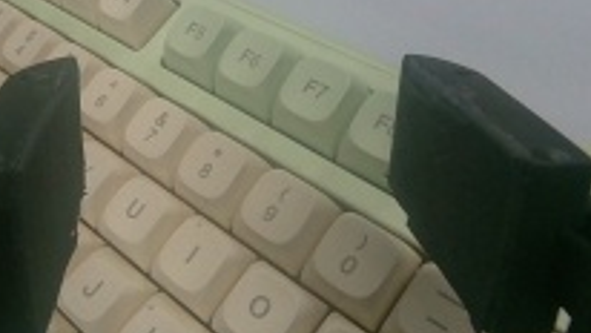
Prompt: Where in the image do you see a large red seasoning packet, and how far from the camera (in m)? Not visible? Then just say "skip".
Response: skip

Prompt: How far from the camera would you say the spot at pixel (311, 84) is (m)? Digits only.
Response: 0.144

Prompt: The keyboard @ (190, 196): less than 0.3 meters from camera? (Y/N)
Not visible? Then just say "skip".
Response: Y

Prompt: what depth is the spot at pixel (325, 254) at
(Unit: m) Digits only.
Response: 0.128

